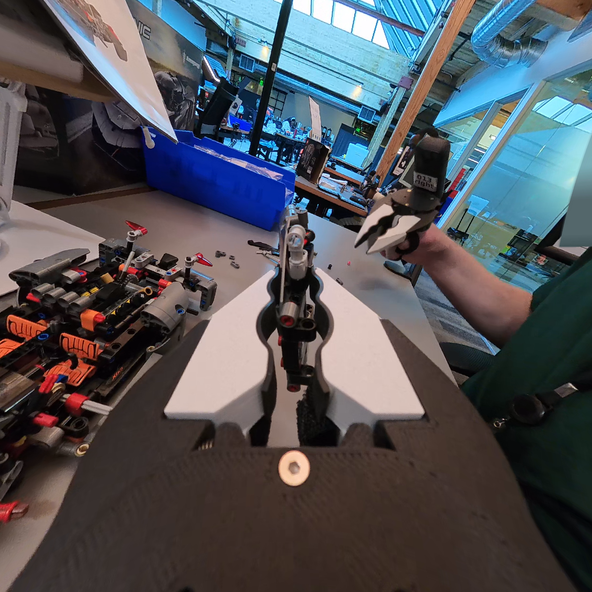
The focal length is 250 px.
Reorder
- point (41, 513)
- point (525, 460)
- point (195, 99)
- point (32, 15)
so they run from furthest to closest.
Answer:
1. point (195, 99)
2. point (525, 460)
3. point (32, 15)
4. point (41, 513)

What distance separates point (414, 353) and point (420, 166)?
39.7 centimetres

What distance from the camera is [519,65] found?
11.635 ft

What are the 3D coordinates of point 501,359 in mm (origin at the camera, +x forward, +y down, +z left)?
(319, 81, -264)

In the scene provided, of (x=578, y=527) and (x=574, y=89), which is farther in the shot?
(x=574, y=89)

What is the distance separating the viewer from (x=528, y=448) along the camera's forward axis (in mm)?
249

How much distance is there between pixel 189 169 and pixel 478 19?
568.6cm

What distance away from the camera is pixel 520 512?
47mm

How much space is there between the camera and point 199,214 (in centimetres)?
48.2

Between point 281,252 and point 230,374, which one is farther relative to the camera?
point 281,252

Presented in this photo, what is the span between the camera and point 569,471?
217 mm

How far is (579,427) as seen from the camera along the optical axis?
8.64 inches

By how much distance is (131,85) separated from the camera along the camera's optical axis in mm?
258

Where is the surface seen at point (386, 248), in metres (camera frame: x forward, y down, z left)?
(0.375, -0.071, -0.137)

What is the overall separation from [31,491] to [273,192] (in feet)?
1.556

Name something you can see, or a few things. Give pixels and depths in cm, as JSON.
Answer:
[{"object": "grey tabletop", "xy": [192, 218], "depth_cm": 45.4}, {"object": "chassis", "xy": [96, 314], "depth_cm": 16.0}]

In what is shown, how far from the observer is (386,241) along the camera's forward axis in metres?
0.364

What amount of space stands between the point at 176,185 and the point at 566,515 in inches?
27.10
